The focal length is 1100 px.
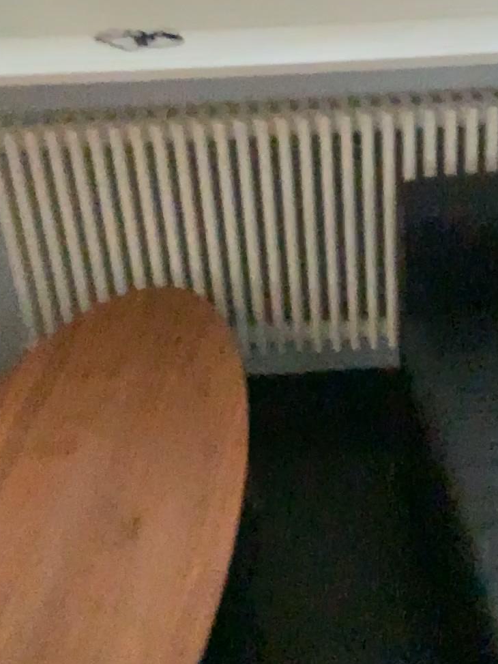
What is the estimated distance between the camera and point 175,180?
8.34 ft

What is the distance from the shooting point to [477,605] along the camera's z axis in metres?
1.88

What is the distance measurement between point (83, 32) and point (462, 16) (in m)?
0.86

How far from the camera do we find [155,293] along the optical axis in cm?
252

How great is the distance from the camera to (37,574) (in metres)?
1.69

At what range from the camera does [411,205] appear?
86.8 inches

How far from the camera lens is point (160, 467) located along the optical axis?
6.25ft

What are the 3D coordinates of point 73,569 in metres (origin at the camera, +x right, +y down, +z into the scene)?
(-0.27, 0.36, 1.69)

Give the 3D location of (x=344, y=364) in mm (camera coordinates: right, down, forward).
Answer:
(241, 82, 2751)

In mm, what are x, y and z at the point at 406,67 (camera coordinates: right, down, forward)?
(324, -546, 2253)

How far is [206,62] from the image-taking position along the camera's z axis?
7.75 ft

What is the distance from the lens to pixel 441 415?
1.99 metres

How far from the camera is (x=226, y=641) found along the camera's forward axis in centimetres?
208
